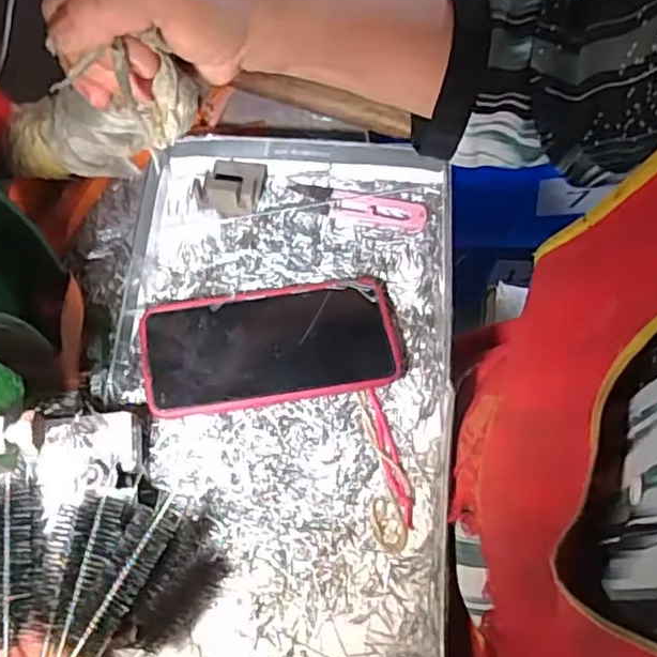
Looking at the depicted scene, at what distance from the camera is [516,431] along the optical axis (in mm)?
335

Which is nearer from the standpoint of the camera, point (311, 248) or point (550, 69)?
point (550, 69)

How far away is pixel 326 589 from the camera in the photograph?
39.6 centimetres

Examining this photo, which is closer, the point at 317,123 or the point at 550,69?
the point at 550,69

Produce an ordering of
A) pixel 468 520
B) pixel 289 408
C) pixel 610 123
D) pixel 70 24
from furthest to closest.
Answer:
pixel 289 408 → pixel 468 520 → pixel 610 123 → pixel 70 24

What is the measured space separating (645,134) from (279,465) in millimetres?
271

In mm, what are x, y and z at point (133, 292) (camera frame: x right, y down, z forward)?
(-130, -24, 439)

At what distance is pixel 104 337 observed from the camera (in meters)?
0.447

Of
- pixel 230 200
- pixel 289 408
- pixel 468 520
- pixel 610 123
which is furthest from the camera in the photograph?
pixel 230 200

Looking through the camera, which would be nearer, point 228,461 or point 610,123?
point 610,123

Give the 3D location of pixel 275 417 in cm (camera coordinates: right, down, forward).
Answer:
(-3.4, 5.7, 42.5)

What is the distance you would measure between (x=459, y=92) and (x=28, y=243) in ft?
0.857

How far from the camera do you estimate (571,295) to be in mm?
306

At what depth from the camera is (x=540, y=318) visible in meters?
0.331

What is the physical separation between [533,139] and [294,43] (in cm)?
15.5

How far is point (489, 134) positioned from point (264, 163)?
0.170 meters

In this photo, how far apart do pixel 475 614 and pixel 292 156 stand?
0.324m

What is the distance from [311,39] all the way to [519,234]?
27.64 inches

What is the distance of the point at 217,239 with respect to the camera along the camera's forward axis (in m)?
0.477

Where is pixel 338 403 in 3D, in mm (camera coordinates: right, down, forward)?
(6, 50, 436)

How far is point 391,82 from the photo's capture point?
0.359 m

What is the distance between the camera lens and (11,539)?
312 millimetres

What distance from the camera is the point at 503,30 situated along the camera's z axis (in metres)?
0.353
